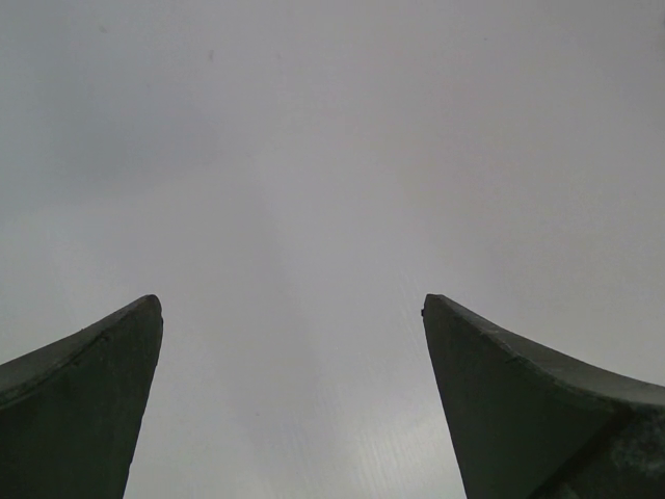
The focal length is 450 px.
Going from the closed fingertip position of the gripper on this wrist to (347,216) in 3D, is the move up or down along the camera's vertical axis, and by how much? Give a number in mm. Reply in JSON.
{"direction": "up", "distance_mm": 42}

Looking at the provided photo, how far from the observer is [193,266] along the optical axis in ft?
0.969

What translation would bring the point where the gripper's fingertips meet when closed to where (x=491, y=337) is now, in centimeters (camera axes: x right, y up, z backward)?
(5.0, -0.1, 4.4)

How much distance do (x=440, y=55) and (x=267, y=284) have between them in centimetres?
21.5

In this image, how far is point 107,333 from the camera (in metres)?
0.103

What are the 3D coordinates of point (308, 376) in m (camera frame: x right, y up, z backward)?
(-0.017, -0.088, -0.308)

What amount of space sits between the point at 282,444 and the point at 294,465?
0.66 inches

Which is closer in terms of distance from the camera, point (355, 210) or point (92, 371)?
point (92, 371)

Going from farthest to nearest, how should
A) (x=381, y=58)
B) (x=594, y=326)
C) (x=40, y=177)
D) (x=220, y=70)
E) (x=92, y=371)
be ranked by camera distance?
1. (x=594, y=326)
2. (x=381, y=58)
3. (x=220, y=70)
4. (x=40, y=177)
5. (x=92, y=371)

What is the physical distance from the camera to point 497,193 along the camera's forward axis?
350 mm

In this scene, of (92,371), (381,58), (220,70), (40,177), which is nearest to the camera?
(92,371)

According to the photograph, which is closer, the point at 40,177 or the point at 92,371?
the point at 92,371

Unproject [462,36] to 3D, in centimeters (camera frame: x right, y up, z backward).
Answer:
(9.9, 16.3, -35.1)

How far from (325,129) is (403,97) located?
6.5cm

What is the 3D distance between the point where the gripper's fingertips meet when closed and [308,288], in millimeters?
164

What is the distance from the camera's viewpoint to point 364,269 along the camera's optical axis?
12.69 inches

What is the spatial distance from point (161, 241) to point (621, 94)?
1.245 feet

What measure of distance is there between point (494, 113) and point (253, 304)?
0.232m

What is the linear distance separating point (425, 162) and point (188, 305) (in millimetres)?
198

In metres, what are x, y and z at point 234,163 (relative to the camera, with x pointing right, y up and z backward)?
(-0.068, 0.059, -0.305)

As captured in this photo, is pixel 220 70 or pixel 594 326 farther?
pixel 594 326

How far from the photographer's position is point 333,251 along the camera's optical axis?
0.318m

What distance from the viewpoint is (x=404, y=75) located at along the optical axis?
338mm

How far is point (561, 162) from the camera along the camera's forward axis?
1.195 feet

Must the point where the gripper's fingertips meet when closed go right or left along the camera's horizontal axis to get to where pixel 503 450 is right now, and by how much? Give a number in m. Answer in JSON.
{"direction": "right", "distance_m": 0.049}

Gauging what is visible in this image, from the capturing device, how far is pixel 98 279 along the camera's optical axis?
0.921ft

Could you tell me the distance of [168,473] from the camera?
28.4 centimetres
